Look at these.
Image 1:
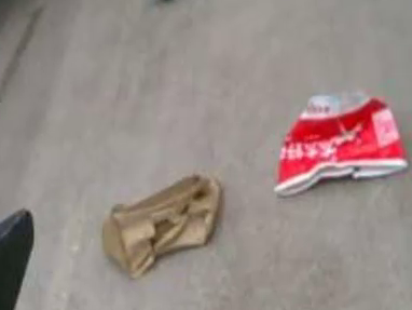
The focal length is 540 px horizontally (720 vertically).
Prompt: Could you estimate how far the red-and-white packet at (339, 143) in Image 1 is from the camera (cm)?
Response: About 69 centimetres

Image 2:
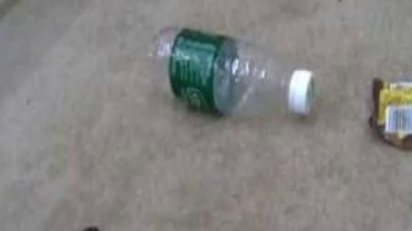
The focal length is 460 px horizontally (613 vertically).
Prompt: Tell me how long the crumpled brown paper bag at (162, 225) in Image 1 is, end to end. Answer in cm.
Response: About 18 centimetres

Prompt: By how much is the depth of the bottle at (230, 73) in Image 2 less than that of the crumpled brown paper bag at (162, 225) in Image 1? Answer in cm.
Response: 28 centimetres

